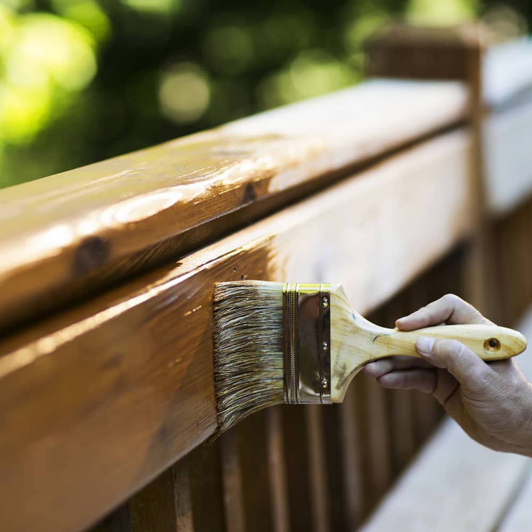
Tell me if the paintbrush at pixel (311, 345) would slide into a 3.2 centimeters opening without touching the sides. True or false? False
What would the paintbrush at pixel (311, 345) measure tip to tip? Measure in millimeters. 198 millimeters
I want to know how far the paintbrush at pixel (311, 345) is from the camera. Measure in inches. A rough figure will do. 29 inches
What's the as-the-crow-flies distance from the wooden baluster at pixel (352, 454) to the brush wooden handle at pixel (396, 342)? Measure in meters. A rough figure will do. 0.30 meters
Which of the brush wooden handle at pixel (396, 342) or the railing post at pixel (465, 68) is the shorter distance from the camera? The brush wooden handle
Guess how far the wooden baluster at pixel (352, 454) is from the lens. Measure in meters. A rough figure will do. 1.02 meters
